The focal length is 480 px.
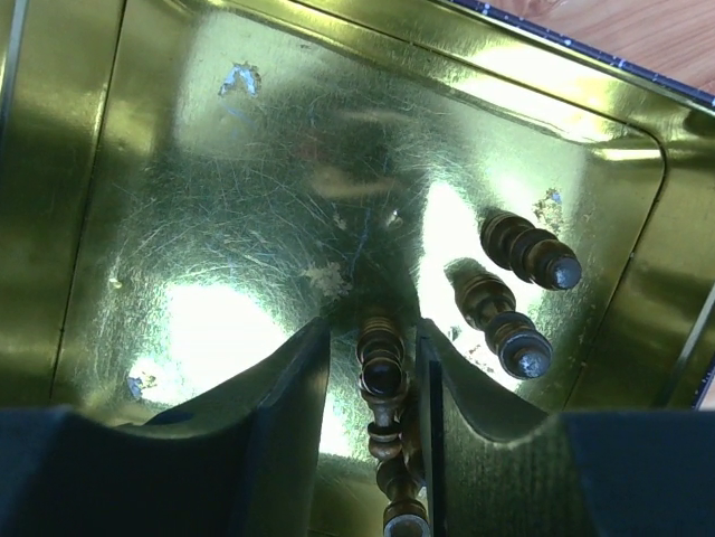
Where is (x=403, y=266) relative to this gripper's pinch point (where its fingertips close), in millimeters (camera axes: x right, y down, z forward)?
(11, -19, 7)

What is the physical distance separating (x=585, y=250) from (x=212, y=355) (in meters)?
0.129

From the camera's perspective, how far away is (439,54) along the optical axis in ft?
0.457

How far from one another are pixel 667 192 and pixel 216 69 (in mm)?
142

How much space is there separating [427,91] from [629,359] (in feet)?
0.335

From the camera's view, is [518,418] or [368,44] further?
[368,44]

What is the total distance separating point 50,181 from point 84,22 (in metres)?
0.040

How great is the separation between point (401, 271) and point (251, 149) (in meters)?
0.060

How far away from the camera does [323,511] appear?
179 millimetres

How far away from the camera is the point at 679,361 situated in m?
0.120

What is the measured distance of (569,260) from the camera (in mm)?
111

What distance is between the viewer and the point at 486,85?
14.1 cm

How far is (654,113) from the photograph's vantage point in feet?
0.422

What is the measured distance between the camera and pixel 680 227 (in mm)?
133

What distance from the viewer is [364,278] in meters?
0.157

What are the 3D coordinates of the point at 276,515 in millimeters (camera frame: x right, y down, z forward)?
(-13, 40, 78)

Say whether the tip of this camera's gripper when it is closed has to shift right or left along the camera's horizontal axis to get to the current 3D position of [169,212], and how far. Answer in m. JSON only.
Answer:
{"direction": "left", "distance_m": 0.062}

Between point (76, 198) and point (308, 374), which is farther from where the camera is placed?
point (76, 198)

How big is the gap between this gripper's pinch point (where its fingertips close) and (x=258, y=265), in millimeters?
42

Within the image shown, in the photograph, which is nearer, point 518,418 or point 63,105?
point 518,418

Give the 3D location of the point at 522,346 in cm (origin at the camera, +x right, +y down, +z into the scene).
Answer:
(3.9, 1.9, 11.2)

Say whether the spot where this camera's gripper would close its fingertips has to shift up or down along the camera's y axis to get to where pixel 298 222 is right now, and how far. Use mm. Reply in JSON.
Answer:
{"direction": "up", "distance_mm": 33}

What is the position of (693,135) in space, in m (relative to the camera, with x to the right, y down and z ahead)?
(0.089, -0.035, 0.121)

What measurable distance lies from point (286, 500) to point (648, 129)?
0.141 meters

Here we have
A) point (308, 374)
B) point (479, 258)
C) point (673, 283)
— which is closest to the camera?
point (308, 374)

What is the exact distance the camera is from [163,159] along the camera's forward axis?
0.488 ft

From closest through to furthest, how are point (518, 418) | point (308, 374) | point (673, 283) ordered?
1. point (518, 418)
2. point (308, 374)
3. point (673, 283)
